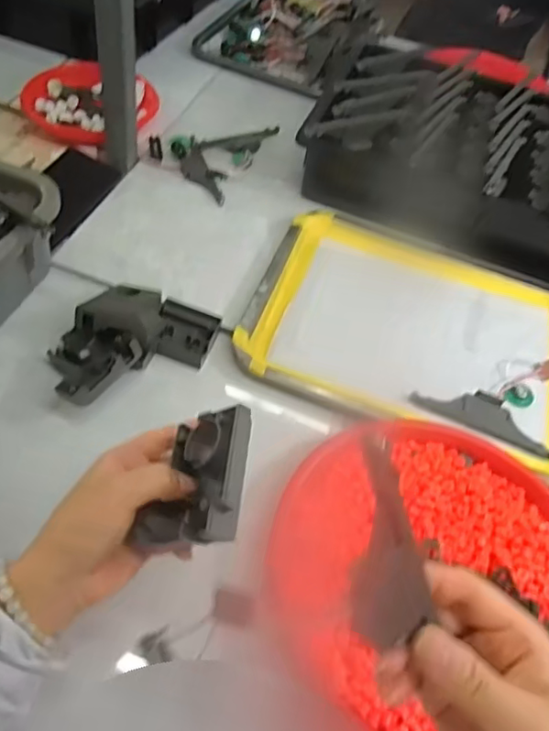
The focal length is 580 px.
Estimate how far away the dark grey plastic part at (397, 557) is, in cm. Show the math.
Edges: (364, 432), (415, 634)
Actual size ~ 8.2 cm
Apparent size = sqrt((415 - 364)**2 + (634 - 432)**2) = 208 px
Depth = focal length * actual size / apparent size = 580 * 8.2 / 208 = 22.9 cm
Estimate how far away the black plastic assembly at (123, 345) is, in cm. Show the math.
Edges: (53, 368), (214, 315)
Actual size ~ 15.9 cm
Apparent size = sqrt((214 - 53)**2 + (368 - 315)**2) = 169 px
Depth = focal length * actual size / apparent size = 580 * 15.9 / 169 = 54.6 cm
